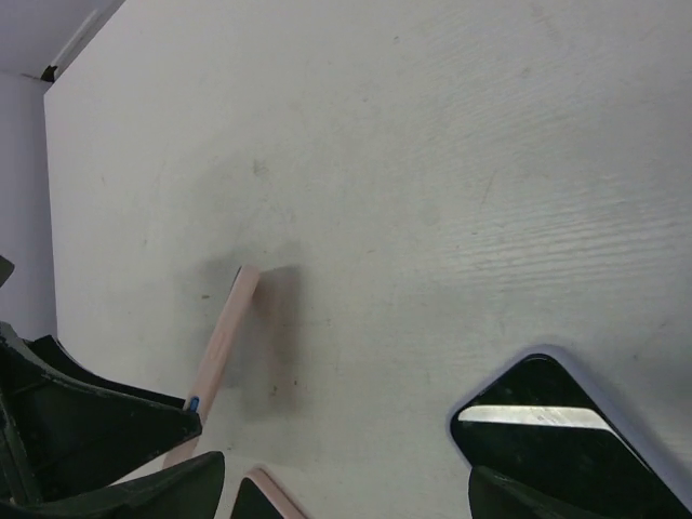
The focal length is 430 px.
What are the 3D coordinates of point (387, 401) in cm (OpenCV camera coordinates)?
(2.7, 9.0, 26.6)

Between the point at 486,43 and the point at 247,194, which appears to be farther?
the point at 247,194

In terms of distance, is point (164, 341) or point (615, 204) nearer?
point (615, 204)

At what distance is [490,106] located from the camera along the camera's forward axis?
0.649ft

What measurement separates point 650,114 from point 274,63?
211 mm

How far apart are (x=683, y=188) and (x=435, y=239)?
107 millimetres

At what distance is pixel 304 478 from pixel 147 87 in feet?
1.15

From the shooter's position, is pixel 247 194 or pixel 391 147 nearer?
pixel 391 147

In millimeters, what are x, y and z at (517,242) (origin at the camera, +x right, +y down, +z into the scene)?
(83, -7, 203)

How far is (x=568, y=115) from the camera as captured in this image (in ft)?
0.59

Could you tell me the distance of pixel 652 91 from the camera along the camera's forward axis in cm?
16.0

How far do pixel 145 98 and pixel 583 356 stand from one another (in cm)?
39.1

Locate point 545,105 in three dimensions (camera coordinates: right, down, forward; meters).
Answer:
(0.088, -0.066, 0.183)

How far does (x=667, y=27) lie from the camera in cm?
15.4

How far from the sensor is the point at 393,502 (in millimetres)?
266

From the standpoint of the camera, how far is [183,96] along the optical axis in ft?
1.13

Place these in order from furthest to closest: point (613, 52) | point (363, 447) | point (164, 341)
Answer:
1. point (164, 341)
2. point (363, 447)
3. point (613, 52)

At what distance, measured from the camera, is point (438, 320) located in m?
0.24

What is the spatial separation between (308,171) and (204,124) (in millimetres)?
114

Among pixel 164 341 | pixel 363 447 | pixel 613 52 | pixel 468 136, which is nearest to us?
pixel 613 52

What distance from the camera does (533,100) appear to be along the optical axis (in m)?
0.19

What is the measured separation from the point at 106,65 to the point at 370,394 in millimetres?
394

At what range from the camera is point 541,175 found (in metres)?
0.19
